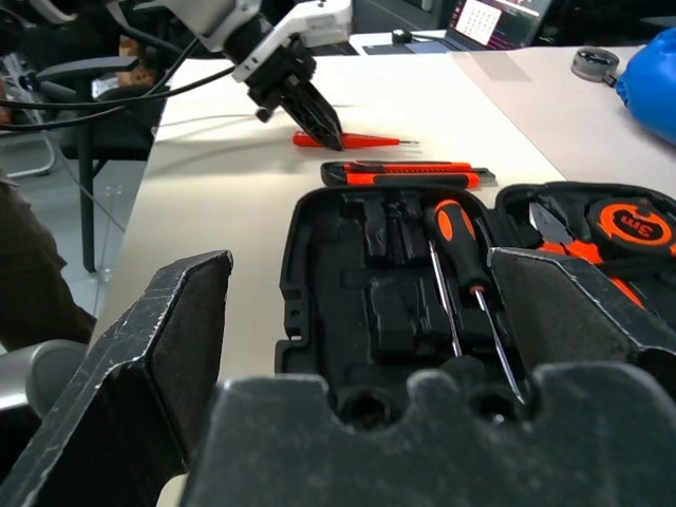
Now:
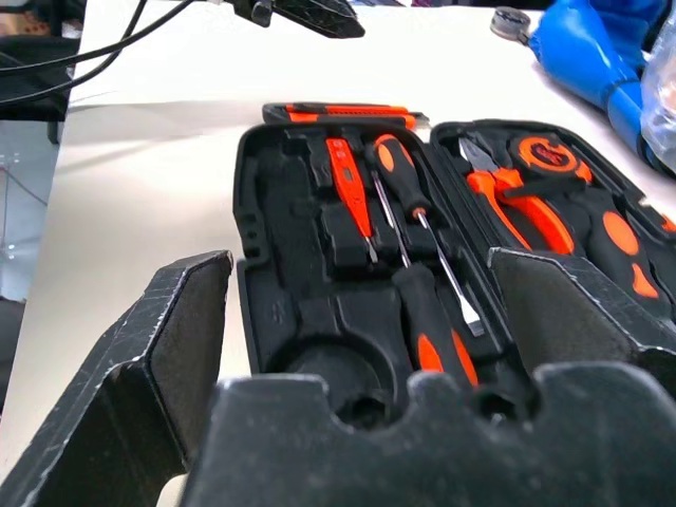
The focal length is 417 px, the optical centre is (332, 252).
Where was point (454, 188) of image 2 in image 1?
hidden
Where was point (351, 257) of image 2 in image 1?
[396, 342]
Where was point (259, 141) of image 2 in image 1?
[315, 205]
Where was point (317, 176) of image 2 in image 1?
[370, 245]
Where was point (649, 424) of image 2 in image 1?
on the gripper
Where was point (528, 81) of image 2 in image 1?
[619, 129]
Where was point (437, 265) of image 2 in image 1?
[493, 354]
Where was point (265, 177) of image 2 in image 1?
[318, 244]
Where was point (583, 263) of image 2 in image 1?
on the gripper
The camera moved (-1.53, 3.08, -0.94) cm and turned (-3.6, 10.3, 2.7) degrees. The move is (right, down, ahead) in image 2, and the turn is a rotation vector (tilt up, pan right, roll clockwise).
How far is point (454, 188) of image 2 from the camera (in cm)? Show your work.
In image 1: hidden, so can't triangulate
Estimated depth ≈ 29.0 cm
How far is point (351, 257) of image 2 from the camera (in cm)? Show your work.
In image 1: (396, 342)
Lens distortion: small
Corrected for the turn = (396, 342) rotated by (3.6, -10.3, -2.7) degrees = (324, 313)
Shift in y = 313 - 257 = 56 px
Pixels from centre = 313 - 252 = 61 px
Depth = (focal length * move down - pixels from centre * move ahead) / shift = (417 * 3.08 - 61 * (-0.94)) / 56 = (1284.36 - (-57.34)) / 56 = 1341.7 / 56 = 24.0 cm
